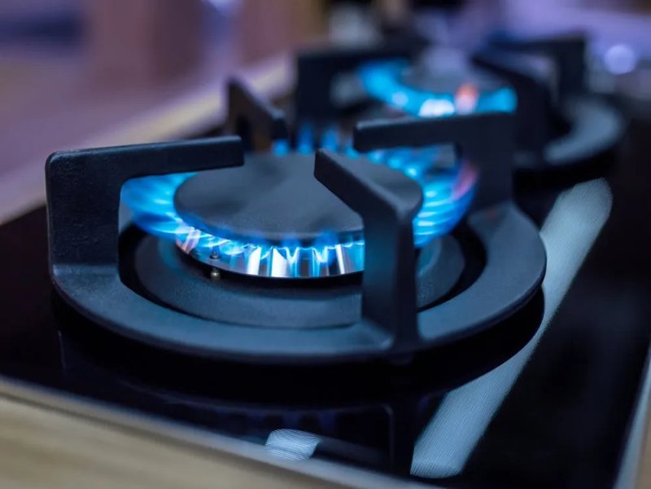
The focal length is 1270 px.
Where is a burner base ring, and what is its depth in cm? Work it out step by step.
Location: (277, 294)
Opposite edges: (143, 287), (458, 279)
Apparent size = √((458 - 143)² + (287 - 279)²) = 315 px
True size ≈ 12.9 cm
Depth = focal length · true size / apparent size = 1270 · 12.9 / 315 = 52.0 cm
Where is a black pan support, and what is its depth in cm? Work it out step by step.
Location: (383, 244)
Opposite edges: (50, 248), (542, 248)
Apparent size = 542 - 50 = 492 px
True size ≈ 19.8 cm
Depth = focal length · true size / apparent size = 1270 · 19.8 / 492 = 51.1 cm
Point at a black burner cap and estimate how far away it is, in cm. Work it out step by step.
Location: (277, 200)
Opposite edges: (174, 202), (421, 195)
Apparent size = √((421 - 174)² + (202 - 195)²) = 247 px
True size ≈ 10.6 cm
Depth = focal length · true size / apparent size = 1270 · 10.6 / 247 = 54.5 cm
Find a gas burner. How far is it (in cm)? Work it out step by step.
Location: (262, 218)
Opposite edges: (50, 242), (539, 238)
Apparent size = √((539 - 50)² + (242 - 238)²) = 489 px
True size ≈ 20.1 cm
Depth = focal length · true size / apparent size = 1270 · 20.1 / 489 = 52.2 cm
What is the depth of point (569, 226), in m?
0.63
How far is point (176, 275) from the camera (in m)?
0.53
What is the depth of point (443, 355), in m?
0.49
